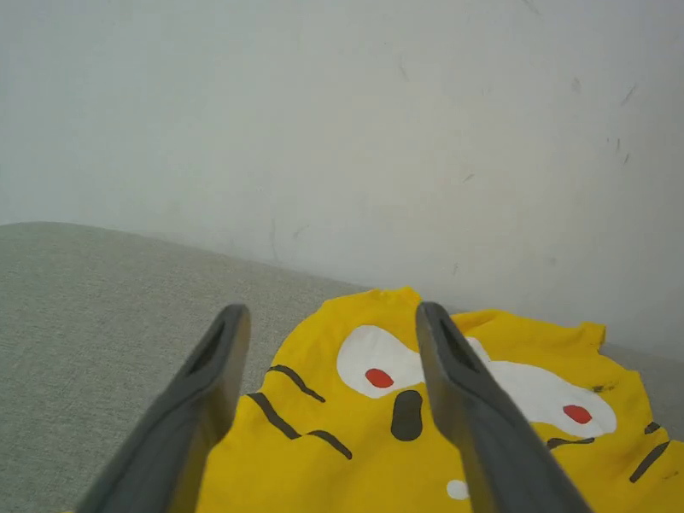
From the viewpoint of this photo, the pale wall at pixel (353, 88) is 512 millimeters away.
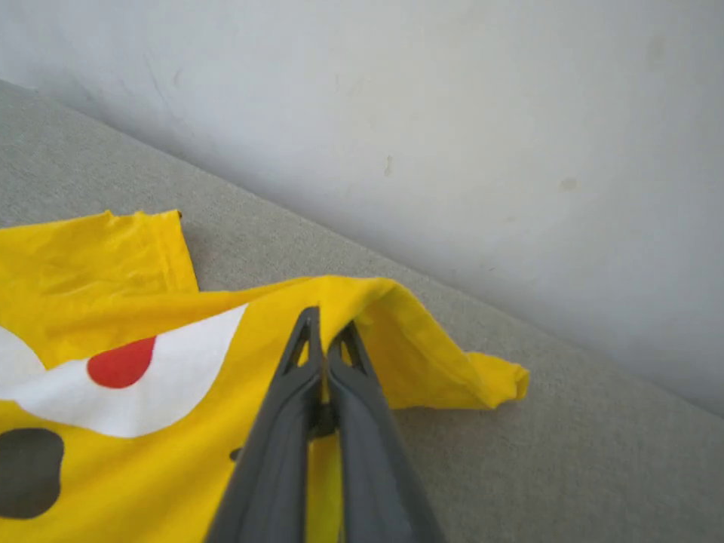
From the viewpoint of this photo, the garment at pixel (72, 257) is 198 millimeters away.
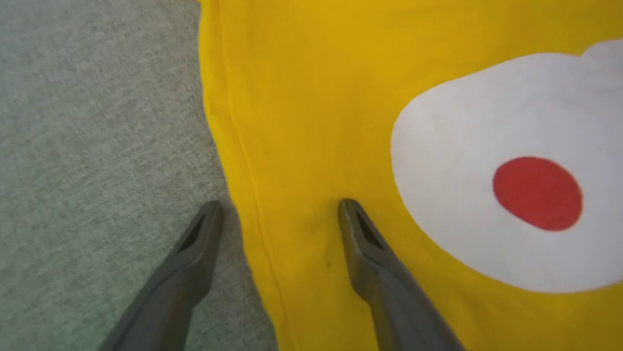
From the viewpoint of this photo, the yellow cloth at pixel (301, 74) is 109 millimeters away.
